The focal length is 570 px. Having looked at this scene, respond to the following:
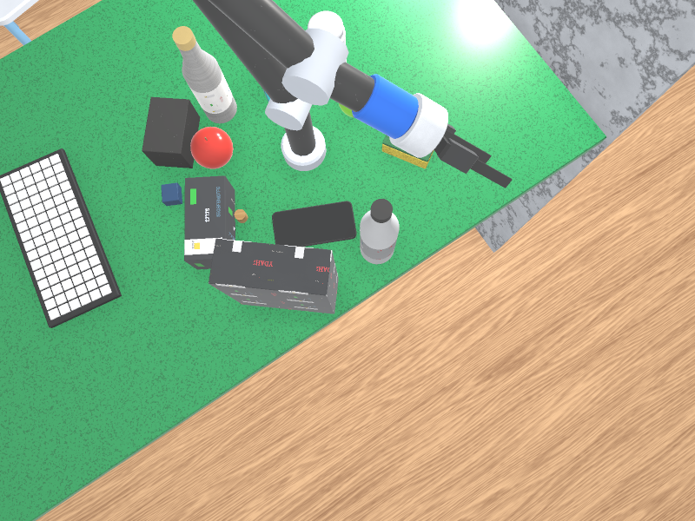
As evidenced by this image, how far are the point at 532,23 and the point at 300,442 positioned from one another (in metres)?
1.38

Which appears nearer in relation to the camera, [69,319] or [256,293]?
[256,293]

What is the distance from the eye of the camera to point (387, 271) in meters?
0.98

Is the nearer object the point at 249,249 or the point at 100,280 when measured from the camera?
the point at 249,249

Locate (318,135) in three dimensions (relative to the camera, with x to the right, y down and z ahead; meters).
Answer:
(-0.052, -0.223, 1.002)

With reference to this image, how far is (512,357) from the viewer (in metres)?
1.86

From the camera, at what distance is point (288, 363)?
1874mm

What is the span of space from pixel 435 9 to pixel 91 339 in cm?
87.7

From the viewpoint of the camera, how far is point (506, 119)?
1.04 m

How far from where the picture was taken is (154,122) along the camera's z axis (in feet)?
3.20

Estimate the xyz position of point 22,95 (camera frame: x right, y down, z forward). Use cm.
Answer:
(-61.6, -31.2, 107.1)

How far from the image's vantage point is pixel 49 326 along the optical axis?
96.6cm

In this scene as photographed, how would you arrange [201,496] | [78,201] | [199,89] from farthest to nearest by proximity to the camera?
[201,496], [78,201], [199,89]

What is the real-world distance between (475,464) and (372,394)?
0.39m

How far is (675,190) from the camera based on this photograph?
1961mm

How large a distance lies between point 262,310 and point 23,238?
442 mm

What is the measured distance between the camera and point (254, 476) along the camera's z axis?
5.921 feet
